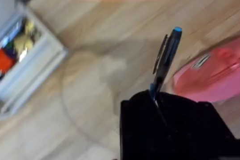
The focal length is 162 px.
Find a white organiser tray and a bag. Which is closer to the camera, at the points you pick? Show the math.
White organiser tray: at (18, 66), depth ≈ 30.6 cm
Bag: at (216, 75), depth ≈ 25.7 cm
Compare the depths: 25.7 < 30.6
Answer: bag
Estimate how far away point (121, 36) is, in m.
0.338
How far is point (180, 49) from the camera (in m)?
0.337
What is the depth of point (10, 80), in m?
0.314
